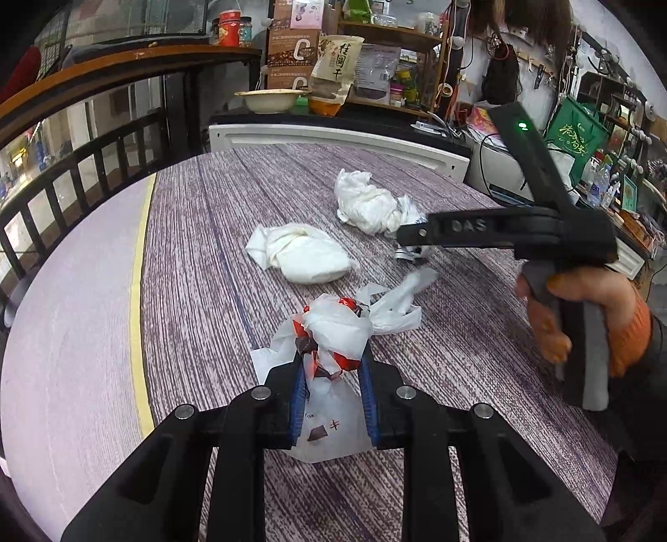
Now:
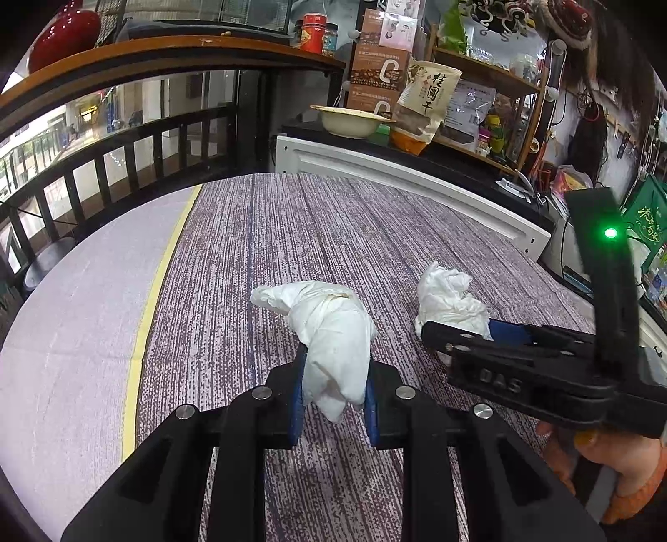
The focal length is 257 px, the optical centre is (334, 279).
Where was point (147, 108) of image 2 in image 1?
[75, 136]
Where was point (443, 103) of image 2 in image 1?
[351, 67]
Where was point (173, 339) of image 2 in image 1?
[162, 264]
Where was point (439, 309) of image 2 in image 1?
[352, 197]
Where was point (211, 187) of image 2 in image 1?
[164, 172]
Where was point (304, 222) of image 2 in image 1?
[244, 177]
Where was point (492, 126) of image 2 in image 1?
[403, 80]
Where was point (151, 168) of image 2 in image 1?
[97, 186]
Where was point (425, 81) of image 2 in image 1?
[333, 52]
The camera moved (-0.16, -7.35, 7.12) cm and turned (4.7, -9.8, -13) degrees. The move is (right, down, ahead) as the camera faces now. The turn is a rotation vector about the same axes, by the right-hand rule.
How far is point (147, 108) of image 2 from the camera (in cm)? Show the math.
In image 1: (75, 136)
Lens distortion: too large to triangulate
Depth ~ 294.4 cm
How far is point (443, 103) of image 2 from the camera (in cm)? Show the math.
In image 1: (351, 67)
Lens distortion: too large to triangulate
Depth ~ 45.1 cm
